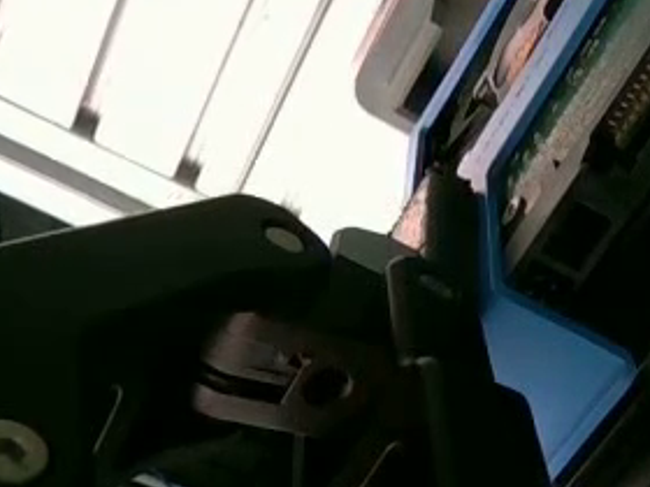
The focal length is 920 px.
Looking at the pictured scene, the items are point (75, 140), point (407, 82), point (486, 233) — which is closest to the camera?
point (486, 233)

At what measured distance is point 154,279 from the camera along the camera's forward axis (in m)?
0.096

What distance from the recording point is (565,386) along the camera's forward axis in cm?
12.6

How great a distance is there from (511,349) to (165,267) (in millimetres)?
51

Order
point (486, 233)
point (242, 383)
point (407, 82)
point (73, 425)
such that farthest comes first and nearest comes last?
point (407, 82) → point (486, 233) → point (242, 383) → point (73, 425)

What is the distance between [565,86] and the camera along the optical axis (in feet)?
0.482

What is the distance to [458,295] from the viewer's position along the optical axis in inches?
4.53

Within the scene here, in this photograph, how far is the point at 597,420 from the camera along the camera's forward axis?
127 mm

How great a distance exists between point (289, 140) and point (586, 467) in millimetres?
236

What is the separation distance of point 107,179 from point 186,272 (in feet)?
0.907

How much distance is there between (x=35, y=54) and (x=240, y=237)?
266mm

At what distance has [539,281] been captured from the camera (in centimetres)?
12.8

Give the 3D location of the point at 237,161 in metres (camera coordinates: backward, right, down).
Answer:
(-0.356, -0.031, -0.030)

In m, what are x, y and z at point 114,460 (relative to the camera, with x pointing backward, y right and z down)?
(-0.097, -0.021, 0.022)

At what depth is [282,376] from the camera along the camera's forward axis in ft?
0.349

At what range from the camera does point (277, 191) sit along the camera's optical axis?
359 mm

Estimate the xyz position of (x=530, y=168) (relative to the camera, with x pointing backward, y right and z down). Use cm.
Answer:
(-14.4, 3.2, -1.2)

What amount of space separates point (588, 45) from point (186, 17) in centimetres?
21.4

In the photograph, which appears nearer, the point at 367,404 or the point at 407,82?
the point at 367,404

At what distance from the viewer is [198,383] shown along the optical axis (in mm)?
105

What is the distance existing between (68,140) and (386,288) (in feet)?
0.880

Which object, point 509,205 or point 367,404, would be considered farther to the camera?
point 509,205
